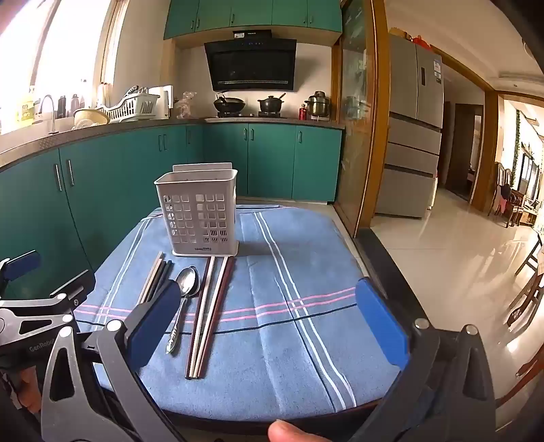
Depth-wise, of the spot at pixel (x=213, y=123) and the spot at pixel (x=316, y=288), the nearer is the spot at pixel (x=316, y=288).
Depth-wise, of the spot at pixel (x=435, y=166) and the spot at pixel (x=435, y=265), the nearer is the spot at pixel (x=435, y=265).
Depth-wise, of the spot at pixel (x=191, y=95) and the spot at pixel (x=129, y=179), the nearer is the spot at pixel (x=129, y=179).
